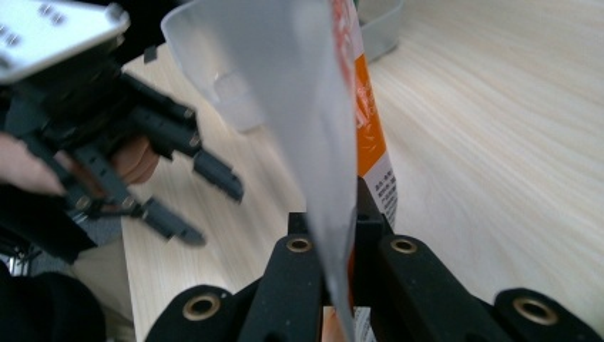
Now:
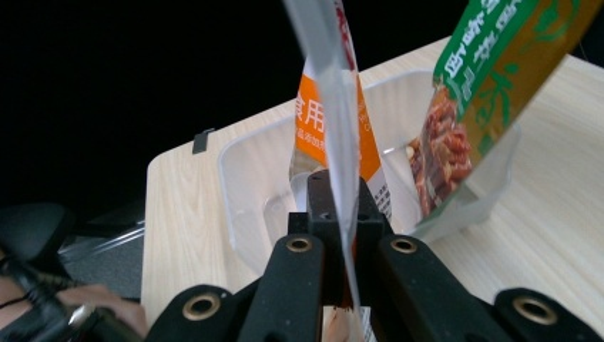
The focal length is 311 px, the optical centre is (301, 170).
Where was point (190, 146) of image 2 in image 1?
[141, 59]
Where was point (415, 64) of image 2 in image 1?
out of view
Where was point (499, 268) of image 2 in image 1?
[404, 77]
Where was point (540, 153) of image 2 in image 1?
[439, 0]
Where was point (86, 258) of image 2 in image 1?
hidden
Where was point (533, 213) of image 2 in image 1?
[431, 38]
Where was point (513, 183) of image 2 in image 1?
[417, 23]
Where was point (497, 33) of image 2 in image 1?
out of view
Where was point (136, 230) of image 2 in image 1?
hidden
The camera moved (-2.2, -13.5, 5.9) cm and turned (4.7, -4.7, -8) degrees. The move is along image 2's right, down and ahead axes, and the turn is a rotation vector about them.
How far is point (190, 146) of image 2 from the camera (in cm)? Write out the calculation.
Match in image 1: (141, 59)
Lens distortion: small
With the camera's turn undone = (141, 59) rotated by (-4.7, 4.7, 8) degrees = (190, 72)
Disparity in y = 72 - 146 = -74 px
Pixels from centre = 72 - 170 = -98 px
Depth = (focal length * move down - pixels from centre * move ahead) / disparity = (311 * (-13.5) - (-98) * 5.9) / (-74) = (-4198.5 - (-578.2)) / (-74) = -3620.3 / (-74) = 48.9 cm
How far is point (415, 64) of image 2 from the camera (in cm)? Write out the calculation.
Match in image 1: out of view, so can't triangulate
Estimated depth ~ 48.5 cm
